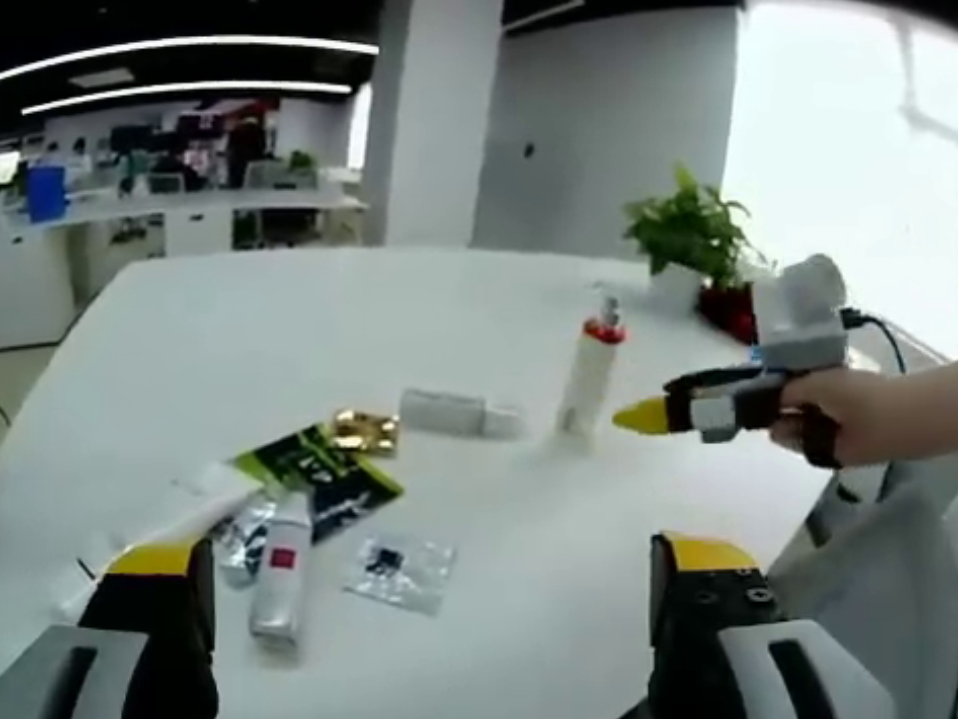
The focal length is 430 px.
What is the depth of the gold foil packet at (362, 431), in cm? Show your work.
Actual size ≈ 6.6 cm
Endpoints: (330, 427), (398, 437)
Size in pixels = sqrt((398 - 330)^2 + (437 - 427)^2) = 69 px
Depth = focal length * actual size / size in pixels = 430 * 6.6 / 69 = 41.1 cm
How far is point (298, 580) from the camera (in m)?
0.22
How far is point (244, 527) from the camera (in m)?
0.28
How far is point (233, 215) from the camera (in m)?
2.16
